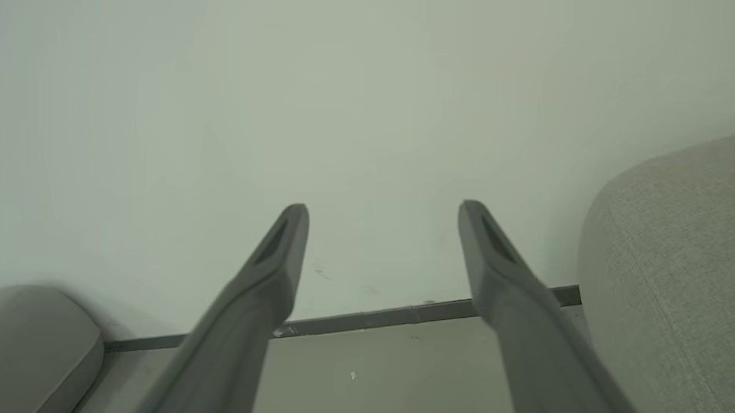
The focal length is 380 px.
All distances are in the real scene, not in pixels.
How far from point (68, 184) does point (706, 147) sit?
1060mm

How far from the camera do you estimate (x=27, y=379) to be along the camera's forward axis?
2.900ft

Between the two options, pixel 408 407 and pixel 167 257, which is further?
pixel 167 257

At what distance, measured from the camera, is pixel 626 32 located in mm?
424

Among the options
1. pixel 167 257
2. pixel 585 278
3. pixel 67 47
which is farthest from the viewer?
pixel 167 257

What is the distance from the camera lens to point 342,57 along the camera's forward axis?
1.687ft

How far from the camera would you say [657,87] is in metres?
0.450

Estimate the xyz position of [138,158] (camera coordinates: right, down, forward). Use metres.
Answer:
(-0.429, -0.091, 0.702)

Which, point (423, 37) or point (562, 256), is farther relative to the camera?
point (562, 256)

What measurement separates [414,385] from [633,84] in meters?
0.579

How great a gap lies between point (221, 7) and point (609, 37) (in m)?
0.496

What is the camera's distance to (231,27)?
20.63 inches

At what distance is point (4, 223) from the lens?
36.33 inches

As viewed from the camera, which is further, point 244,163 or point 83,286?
point 83,286

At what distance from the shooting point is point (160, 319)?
1022 millimetres

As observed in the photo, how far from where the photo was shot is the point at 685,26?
1.336ft

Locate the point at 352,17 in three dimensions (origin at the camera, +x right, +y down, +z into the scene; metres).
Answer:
(-0.018, -0.245, 0.482)

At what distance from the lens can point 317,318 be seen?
86.8cm

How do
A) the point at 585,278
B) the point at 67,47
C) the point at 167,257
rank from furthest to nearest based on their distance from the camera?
the point at 167,257, the point at 67,47, the point at 585,278

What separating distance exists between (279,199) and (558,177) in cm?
45.6

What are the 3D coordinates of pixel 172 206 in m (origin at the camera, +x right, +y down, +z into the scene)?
(-0.389, -0.001, 0.755)

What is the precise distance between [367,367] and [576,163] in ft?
1.742

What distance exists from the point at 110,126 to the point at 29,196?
0.370m
